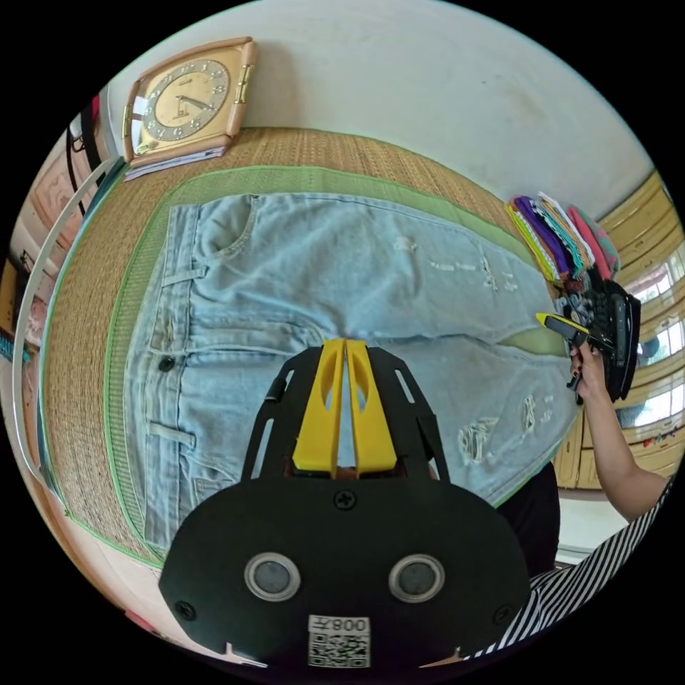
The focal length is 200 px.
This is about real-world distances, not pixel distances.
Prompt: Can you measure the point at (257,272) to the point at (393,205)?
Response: That's roughly 13.9 inches.

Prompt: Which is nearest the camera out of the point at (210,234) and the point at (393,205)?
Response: The point at (210,234) is nearer.

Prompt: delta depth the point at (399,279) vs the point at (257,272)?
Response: Estimated 2.9 inches.

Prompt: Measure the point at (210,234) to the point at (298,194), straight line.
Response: My estimate is 7.6 inches.

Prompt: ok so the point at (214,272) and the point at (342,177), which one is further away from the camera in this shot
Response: The farther one is the point at (342,177).

